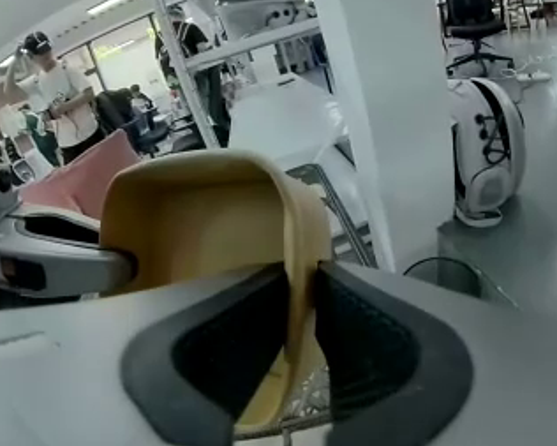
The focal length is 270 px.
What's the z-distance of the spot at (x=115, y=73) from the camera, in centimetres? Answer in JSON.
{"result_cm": 472.6}
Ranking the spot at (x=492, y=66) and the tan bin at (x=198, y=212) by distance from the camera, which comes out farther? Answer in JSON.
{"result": "spot at (x=492, y=66)"}
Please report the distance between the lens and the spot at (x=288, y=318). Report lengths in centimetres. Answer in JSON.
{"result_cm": 11.5}
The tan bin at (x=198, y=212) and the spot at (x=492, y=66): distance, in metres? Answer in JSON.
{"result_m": 2.596}
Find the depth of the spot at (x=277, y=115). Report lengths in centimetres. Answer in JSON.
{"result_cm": 127.3}
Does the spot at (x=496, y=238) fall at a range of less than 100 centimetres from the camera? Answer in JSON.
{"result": true}
